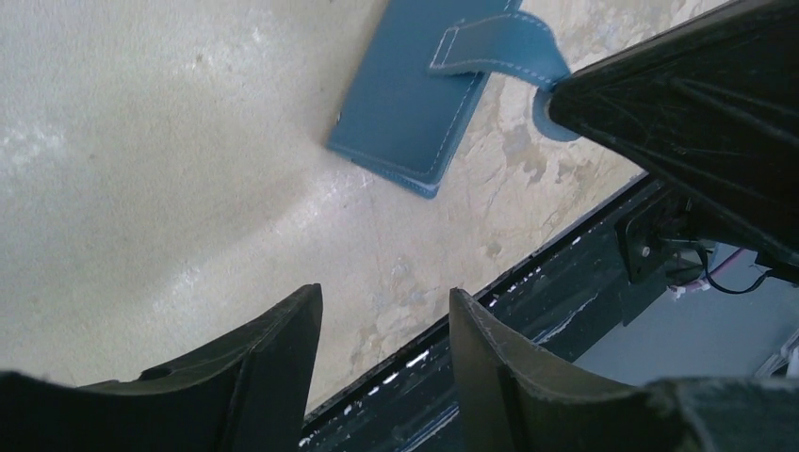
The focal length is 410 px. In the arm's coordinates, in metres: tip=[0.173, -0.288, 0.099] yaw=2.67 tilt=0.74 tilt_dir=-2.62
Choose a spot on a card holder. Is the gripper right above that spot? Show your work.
Card holder: pixel (405, 104)
Where the gripper would land: (316, 237)
Gap right in the picture ≈ 0.024 m
Gap up in the picture ≈ 0.070 m
Picture right, in the arm's axes = (cos(yaw), sin(yaw)) = (cos(2.67), sin(2.67)) = (-0.891, 0.454)
Picture up, in the arm's axes = (-sin(yaw), cos(yaw)) = (-0.454, -0.891)
Move = gap right · picture right + gap up · picture up = 0.024 · (-0.891, 0.454) + 0.070 · (-0.454, -0.891) = (-0.053, -0.051) m
Target = tip + move = (0.173, -0.288) + (-0.053, -0.051) = (0.120, -0.339) m
Distance to move = √((-0.053)² + (-0.051)²) = 0.074 m
Lined up (within 0.02 m)? 0.074 ≥ 0.02, so no
